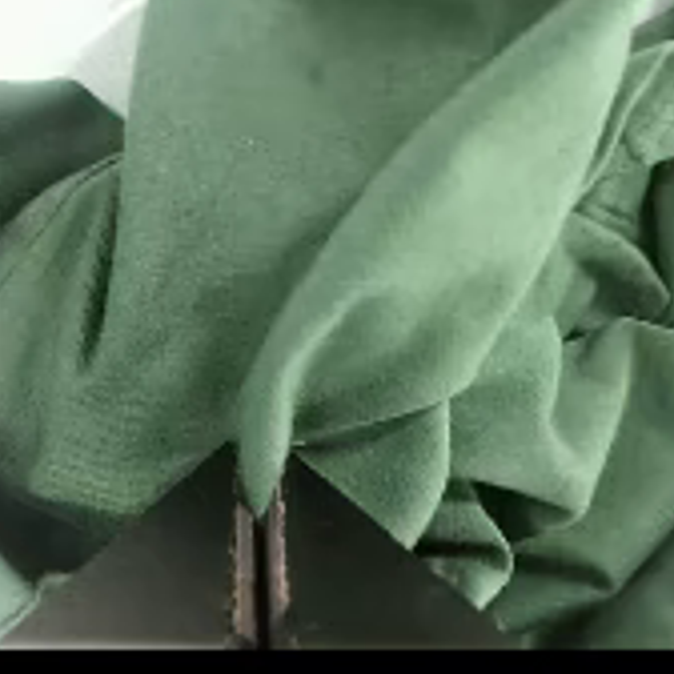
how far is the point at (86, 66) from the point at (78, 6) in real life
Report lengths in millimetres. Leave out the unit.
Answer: 12
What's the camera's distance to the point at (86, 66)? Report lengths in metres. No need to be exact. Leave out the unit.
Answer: 0.19
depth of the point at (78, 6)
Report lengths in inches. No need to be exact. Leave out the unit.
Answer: 7
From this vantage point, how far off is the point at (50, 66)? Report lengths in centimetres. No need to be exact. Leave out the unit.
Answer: 19
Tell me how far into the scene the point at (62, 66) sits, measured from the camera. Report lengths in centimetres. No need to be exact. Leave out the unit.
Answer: 19
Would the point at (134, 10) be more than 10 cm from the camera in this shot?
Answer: yes
